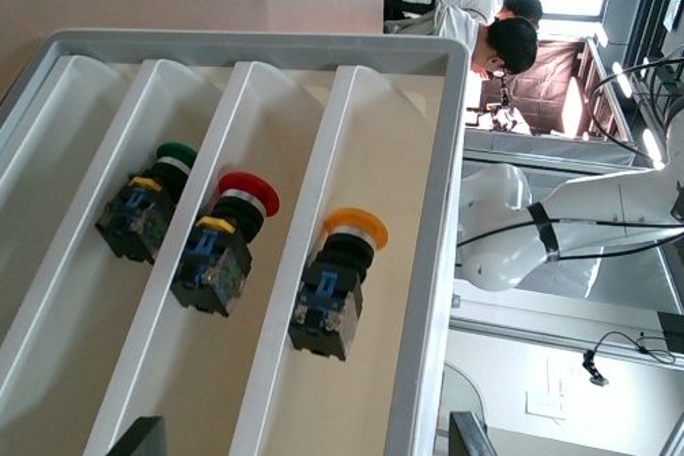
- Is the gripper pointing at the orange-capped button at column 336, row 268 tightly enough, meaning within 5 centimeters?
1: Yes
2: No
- 1
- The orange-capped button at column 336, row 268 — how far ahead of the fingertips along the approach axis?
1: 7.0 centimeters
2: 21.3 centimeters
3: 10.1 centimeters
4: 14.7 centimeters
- 3
